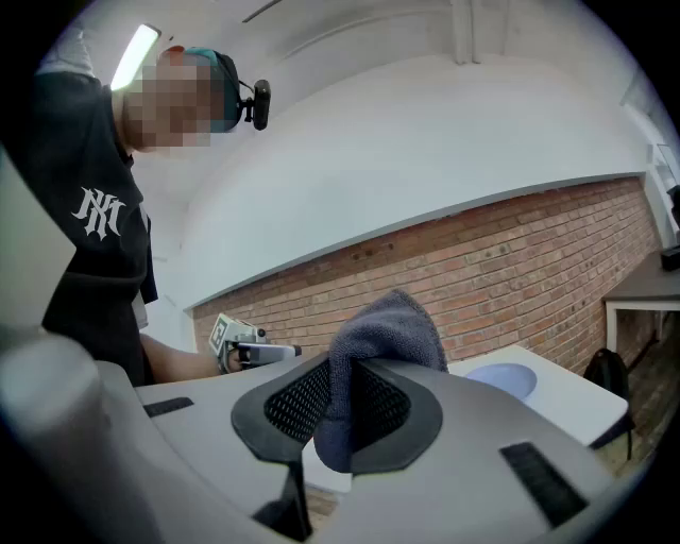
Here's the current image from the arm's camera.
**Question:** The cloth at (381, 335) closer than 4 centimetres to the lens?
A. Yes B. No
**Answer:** B. No

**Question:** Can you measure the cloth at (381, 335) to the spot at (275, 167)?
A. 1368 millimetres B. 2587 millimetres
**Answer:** A. 1368 millimetres

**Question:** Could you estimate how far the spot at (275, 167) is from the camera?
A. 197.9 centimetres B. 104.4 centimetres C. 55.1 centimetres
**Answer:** B. 104.4 centimetres

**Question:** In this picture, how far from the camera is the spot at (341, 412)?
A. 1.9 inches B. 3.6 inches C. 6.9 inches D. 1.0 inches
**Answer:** B. 3.6 inches

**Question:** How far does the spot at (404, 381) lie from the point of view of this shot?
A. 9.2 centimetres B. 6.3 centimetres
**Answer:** B. 6.3 centimetres

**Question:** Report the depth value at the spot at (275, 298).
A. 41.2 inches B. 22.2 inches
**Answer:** A. 41.2 inches

